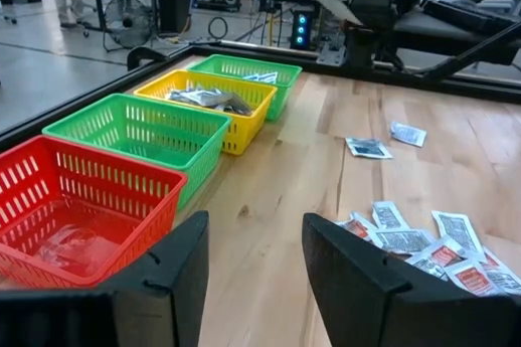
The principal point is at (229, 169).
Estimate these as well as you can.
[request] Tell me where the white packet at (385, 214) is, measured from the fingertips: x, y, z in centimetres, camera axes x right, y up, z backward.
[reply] [14.9, -2.7, -21.9]
